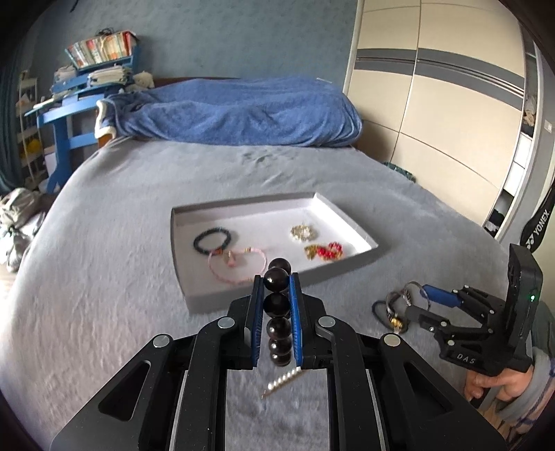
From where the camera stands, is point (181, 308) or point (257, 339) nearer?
point (257, 339)

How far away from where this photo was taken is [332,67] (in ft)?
5.271

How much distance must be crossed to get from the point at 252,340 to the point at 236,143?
98.8cm

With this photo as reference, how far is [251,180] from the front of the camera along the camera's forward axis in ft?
1.836

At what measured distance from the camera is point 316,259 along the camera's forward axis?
12.91 inches

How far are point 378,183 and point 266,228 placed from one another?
1.773 ft

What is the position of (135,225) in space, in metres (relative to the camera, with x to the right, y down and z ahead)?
(-0.260, -0.007, 0.330)

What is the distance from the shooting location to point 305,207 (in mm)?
454

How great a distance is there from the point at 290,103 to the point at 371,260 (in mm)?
988

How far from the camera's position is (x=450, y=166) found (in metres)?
0.995

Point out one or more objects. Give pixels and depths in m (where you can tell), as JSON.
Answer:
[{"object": "grey-walled tray", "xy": [242, 202], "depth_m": 0.387}, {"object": "black bead bracelet", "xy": [276, 305]}, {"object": "dark bracelet", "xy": [212, 239]}, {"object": "blue desk", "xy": [62, 116]}]

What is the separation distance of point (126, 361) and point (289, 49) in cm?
213.4

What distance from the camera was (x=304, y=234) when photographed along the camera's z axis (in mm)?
373

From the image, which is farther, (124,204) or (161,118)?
(161,118)

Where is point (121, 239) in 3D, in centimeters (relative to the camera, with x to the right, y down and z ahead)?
(-26.4, 1.7, 29.2)

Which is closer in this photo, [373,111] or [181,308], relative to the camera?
[181,308]

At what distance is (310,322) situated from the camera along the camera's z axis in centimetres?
7.8

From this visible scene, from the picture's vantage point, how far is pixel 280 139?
0.980m
